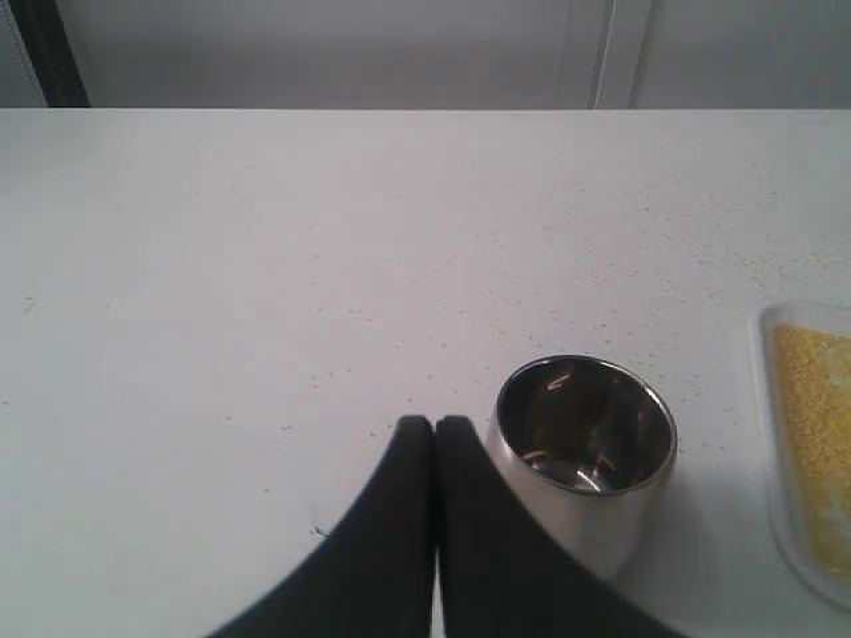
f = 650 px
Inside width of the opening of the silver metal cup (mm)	63 millimeters
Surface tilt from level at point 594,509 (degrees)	81°
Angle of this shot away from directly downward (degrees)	50°
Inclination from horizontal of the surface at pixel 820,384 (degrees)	2°
